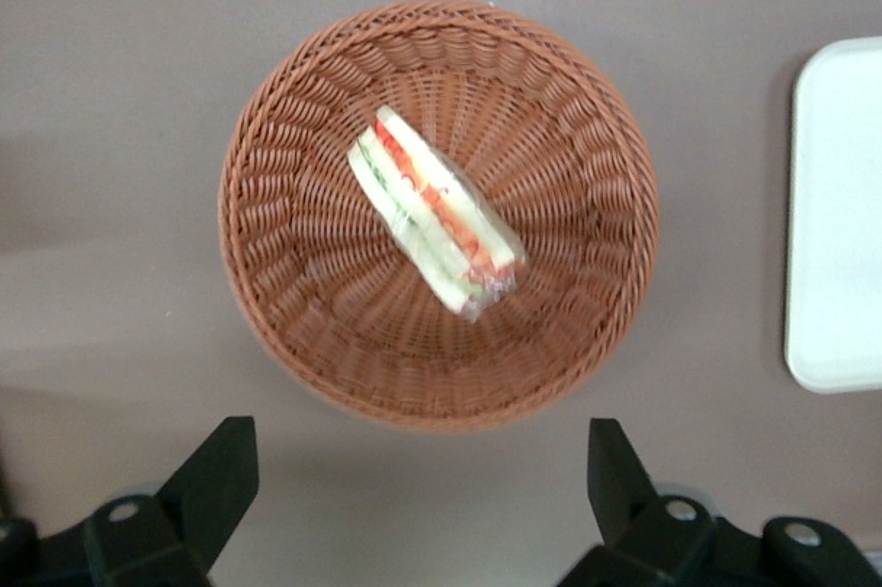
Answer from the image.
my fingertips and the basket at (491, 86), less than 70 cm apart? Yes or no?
Yes.
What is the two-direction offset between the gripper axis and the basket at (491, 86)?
3.0 cm to the right and 12.3 cm up.
